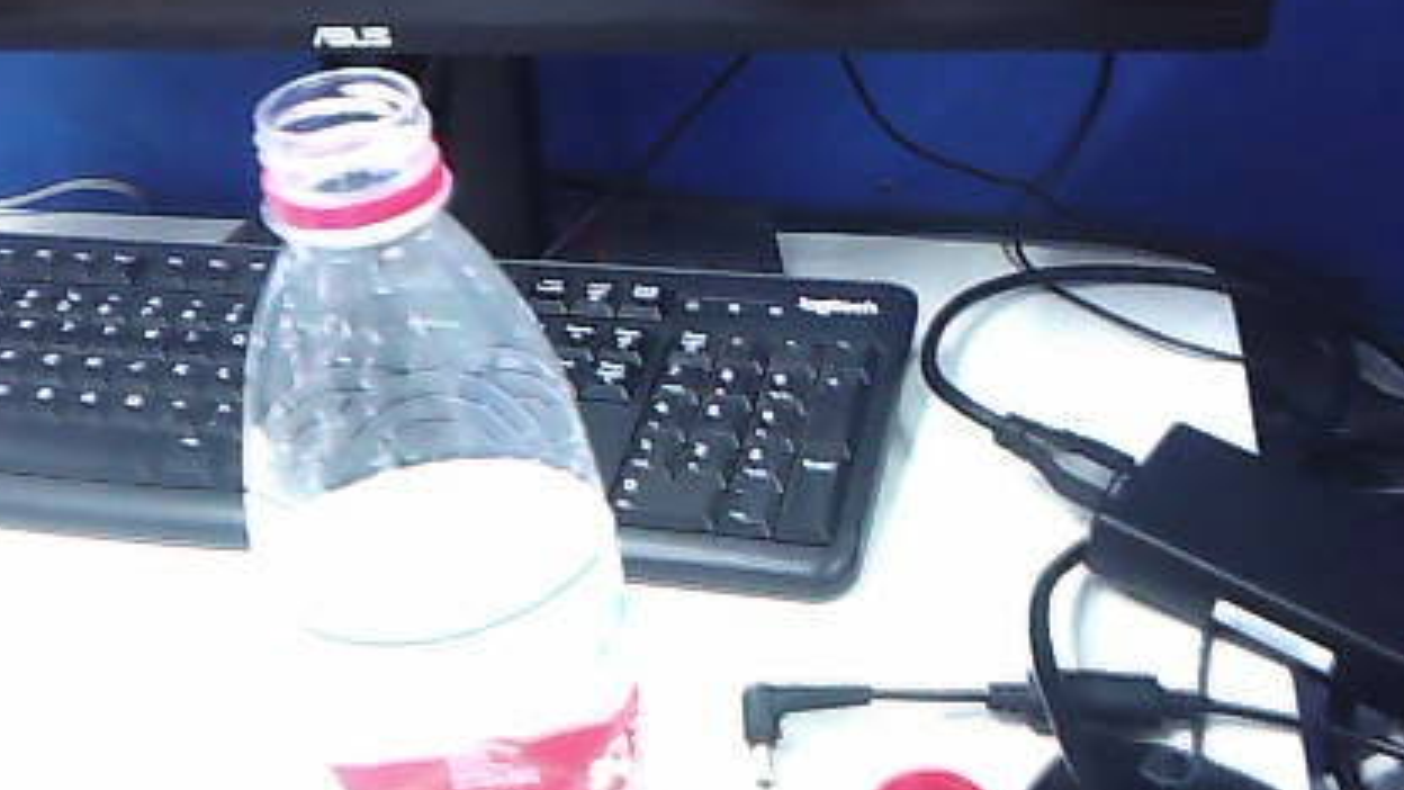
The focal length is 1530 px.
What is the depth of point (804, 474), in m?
0.502
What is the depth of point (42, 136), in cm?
79.1
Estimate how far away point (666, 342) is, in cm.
56.2
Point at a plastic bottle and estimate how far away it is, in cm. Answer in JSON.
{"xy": [426, 511], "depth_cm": 28.6}
